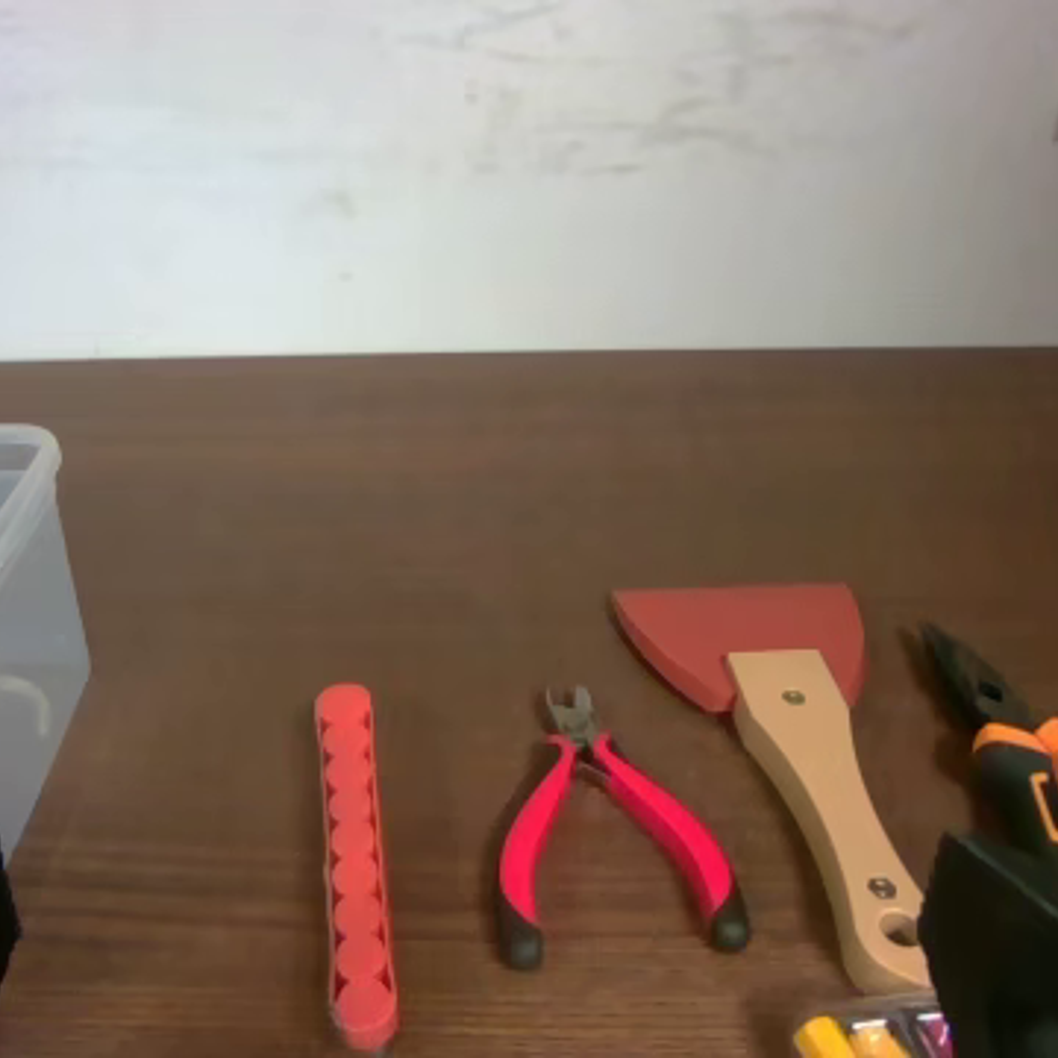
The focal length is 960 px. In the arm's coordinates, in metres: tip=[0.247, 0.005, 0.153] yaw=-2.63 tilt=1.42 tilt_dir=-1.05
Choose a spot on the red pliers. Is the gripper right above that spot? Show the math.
Red pliers: pixel (586, 745)
Where the gripper would land: below the image
Error right in the image ≈ 0.038 m
Error up in the image ≈ 0.167 m
Image right, in the arm's axes = (cos(yaw), sin(yaw)) = (cos(-2.63), sin(-2.63)) = (-0.872, -0.490)
Image up, in the arm's axes = (-sin(yaw), cos(yaw)) = (0.490, -0.872)
Move = error right × image right + error up × image up = 0.038 × (-0.872, -0.490) + 0.167 × (0.490, -0.872) = (0.049, -0.164) m
Target = tip + move = (0.247, 0.005) + (0.049, -0.164) = (0.296, -0.159) m
Length of the move = √(0.049² + (-0.164)²) = 0.171 m
Lined up (within 0.02 m)? 0.171 ≥ 0.02, so no
